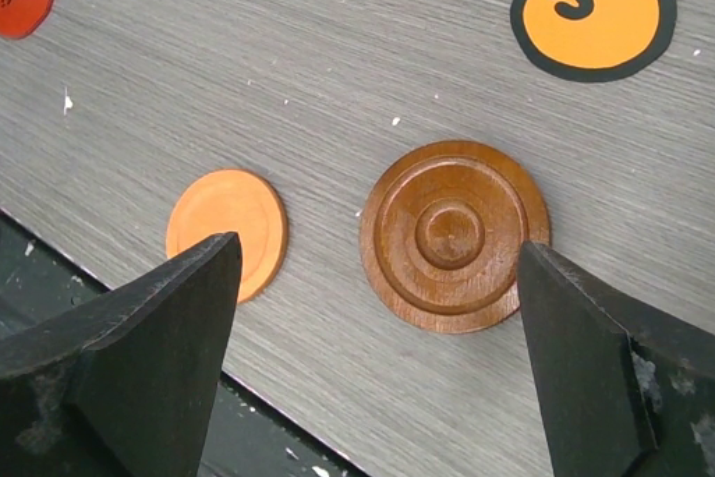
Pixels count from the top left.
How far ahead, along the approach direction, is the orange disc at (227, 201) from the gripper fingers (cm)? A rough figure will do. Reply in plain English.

Projected onto the approach axis, the distance from the fingertips to the orange disc at (227, 201) comes to 16 centimetres.

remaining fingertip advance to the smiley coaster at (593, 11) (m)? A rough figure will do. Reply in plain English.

Along the tool axis, the smiley coaster at (593, 11) sits beyond the tool tip by 0.21 metres.

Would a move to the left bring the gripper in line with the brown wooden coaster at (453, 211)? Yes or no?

no

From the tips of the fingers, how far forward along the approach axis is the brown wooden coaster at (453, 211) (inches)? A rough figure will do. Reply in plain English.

The gripper's remaining advance to be level with the brown wooden coaster at (453, 211) is 5 inches.

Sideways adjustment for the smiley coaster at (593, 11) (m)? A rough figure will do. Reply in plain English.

The left/right displacement of the smiley coaster at (593, 11) relative to the tool tip is 0.12 metres right.

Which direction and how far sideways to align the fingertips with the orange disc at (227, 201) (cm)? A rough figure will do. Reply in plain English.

Measured left/right from the fingertips, the orange disc at (227, 201) sits 10 centimetres left.

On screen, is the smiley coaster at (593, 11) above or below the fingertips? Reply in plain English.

The smiley coaster at (593, 11) appears above the fingertips in the 2D image.

